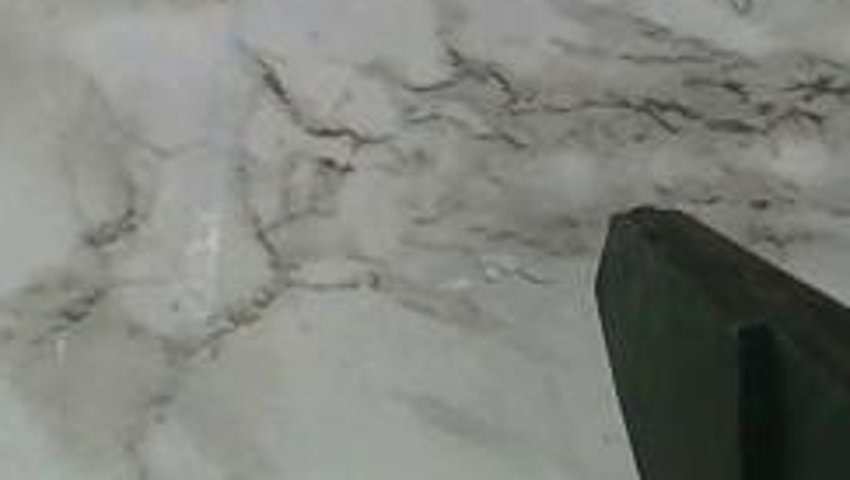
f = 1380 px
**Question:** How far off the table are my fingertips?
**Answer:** approximately 0.125 m

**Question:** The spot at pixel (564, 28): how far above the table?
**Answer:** approximately 0.000 m

